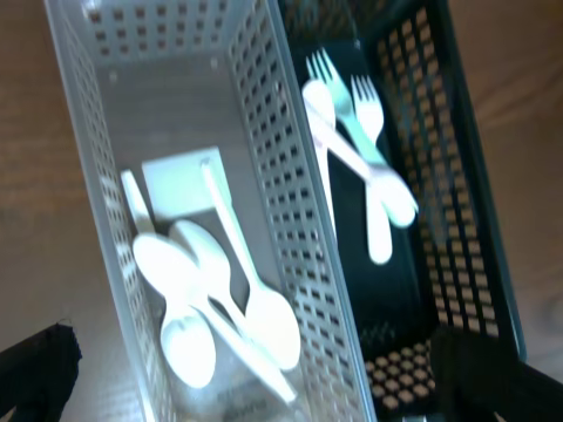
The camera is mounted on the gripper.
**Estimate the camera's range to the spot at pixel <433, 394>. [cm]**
about 26.8 centimetres

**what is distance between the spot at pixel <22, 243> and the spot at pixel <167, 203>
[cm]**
about 10.4 centimetres

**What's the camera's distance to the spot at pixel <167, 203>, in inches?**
about 11.2 inches

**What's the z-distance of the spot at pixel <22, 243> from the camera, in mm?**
about 251 millimetres

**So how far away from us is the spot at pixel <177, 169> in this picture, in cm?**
about 28.7 centimetres

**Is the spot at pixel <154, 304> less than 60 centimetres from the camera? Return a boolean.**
true

